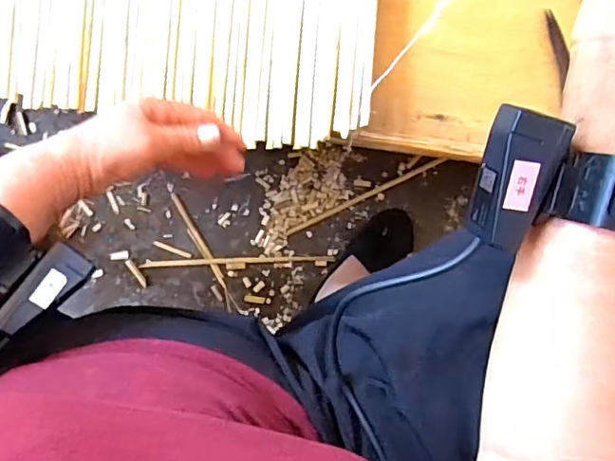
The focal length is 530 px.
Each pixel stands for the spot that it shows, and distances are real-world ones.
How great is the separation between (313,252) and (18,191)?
458 mm

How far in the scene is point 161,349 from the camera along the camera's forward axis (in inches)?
14.61

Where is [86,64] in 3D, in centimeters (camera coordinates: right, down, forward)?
(-20.0, -15.1, 48.3)

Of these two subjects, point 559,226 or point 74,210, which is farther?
point 74,210

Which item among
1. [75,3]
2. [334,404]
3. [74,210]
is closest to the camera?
[334,404]

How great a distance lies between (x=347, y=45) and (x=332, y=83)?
0.037 m

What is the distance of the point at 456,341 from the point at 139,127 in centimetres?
26.5

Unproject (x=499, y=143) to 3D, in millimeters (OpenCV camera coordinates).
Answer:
(95, -43, 263)

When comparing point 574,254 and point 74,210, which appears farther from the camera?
point 74,210

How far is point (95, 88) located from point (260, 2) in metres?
0.171

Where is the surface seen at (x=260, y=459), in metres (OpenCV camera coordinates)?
(-0.022, 0.105, 0.245)

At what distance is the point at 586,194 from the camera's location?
0.862 ft

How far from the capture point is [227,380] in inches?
13.67

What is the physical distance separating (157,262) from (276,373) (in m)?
0.383

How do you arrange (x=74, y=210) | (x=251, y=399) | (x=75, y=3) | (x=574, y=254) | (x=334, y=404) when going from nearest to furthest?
(x=574, y=254)
(x=251, y=399)
(x=334, y=404)
(x=75, y=3)
(x=74, y=210)

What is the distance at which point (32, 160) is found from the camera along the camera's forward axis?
1.169 ft

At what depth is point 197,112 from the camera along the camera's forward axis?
41.7 centimetres

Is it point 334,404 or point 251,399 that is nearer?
point 251,399

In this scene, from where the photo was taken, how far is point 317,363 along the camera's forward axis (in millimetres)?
414

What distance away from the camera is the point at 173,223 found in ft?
2.438

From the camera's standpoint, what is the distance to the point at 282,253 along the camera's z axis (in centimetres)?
75.2

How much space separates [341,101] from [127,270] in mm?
417

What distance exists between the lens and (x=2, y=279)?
0.349 m
